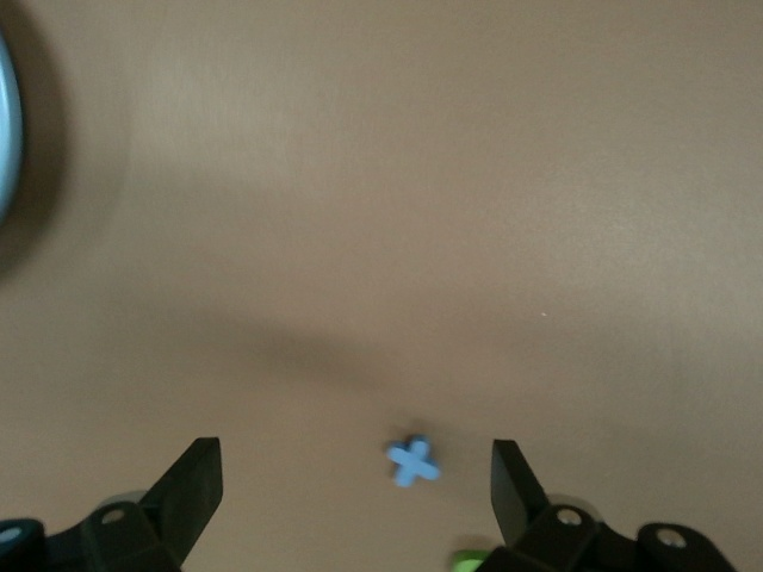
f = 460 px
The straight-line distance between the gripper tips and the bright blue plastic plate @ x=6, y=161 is 0.221 metres.
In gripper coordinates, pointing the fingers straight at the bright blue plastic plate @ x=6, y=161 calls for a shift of 0.173 metres left and 0.120 metres up.
